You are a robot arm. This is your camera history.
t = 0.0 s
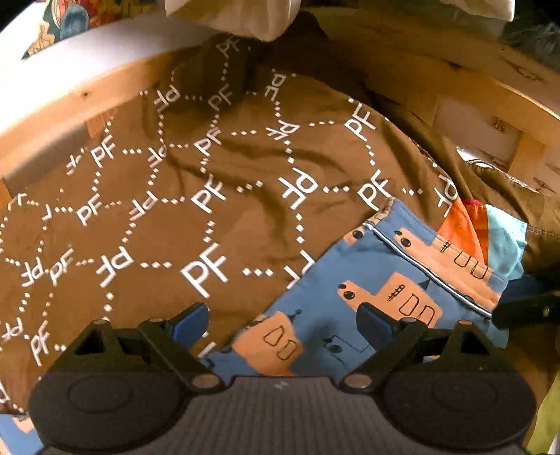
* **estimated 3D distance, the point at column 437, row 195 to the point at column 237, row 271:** 188 mm
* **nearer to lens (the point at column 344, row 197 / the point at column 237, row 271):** the point at column 237, row 271
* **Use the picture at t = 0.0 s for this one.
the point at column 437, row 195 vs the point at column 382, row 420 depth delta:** 161 mm
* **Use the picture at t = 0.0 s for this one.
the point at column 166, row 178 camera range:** 234 mm
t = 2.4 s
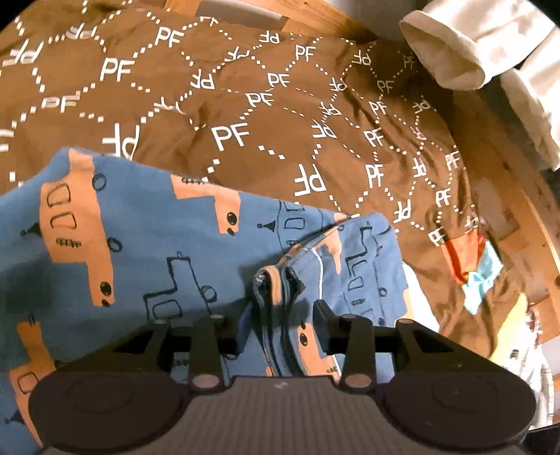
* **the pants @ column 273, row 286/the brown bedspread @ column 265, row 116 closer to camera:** the pants
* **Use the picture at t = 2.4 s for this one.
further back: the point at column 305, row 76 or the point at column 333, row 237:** the point at column 305, row 76
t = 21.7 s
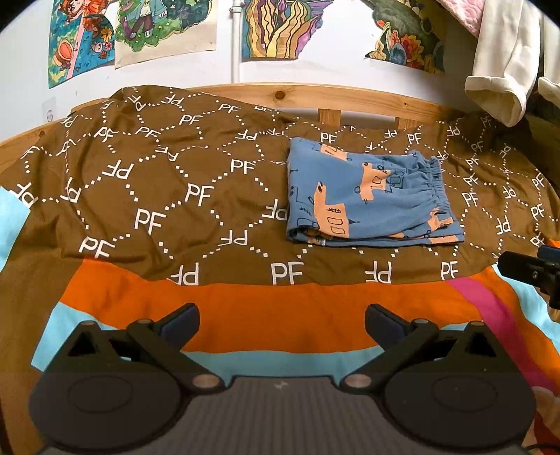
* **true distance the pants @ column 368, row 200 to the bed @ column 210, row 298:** 204 mm
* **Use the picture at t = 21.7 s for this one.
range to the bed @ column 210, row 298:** 229 mm
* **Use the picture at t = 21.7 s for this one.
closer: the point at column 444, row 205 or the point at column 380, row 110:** the point at column 444, row 205
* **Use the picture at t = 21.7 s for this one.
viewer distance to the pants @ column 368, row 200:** 290 mm
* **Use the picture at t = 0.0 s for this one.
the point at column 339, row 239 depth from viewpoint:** 205 mm
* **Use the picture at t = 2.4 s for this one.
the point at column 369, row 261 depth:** 208 mm
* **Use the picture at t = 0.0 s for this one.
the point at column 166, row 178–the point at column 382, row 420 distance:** 256 mm
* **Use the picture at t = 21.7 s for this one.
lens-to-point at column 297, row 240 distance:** 277 mm
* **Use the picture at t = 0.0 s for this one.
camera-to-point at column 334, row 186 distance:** 212 mm
